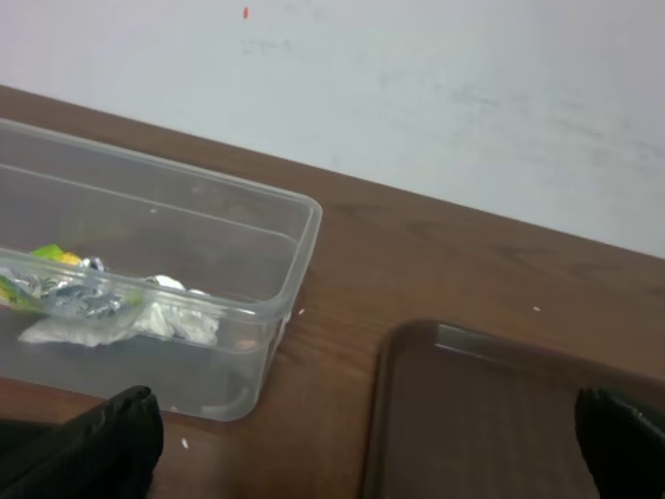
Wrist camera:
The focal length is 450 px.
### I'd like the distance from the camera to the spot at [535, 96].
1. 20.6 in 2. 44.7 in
1. 20.6 in

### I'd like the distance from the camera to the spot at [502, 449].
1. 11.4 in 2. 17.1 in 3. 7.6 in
1. 11.4 in

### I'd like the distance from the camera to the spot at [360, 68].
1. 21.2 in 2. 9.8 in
1. 21.2 in

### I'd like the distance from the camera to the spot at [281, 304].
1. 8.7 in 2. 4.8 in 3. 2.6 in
1. 8.7 in

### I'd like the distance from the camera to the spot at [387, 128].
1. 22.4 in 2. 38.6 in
1. 22.4 in

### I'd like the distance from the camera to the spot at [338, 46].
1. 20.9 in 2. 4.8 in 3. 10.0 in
1. 20.9 in

